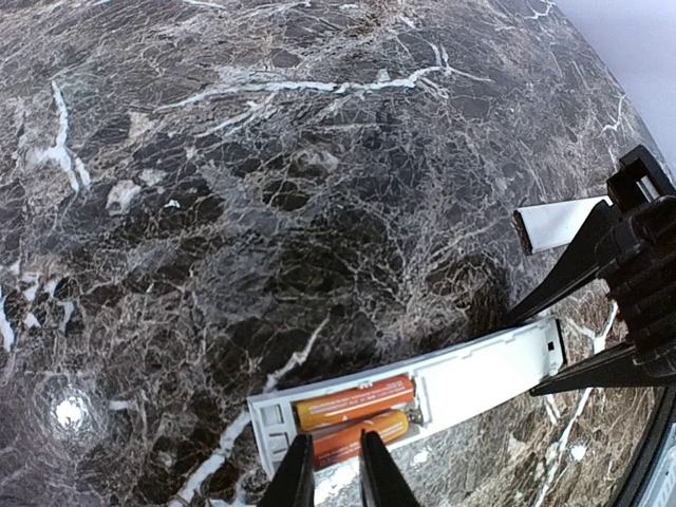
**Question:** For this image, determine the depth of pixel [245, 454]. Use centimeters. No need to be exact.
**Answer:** 12 cm

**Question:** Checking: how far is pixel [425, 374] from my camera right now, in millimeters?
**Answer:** 126 mm

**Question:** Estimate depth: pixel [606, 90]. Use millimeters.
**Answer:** 337 mm

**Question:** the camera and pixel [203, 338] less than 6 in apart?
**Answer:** Yes

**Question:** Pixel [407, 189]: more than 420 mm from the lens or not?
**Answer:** No

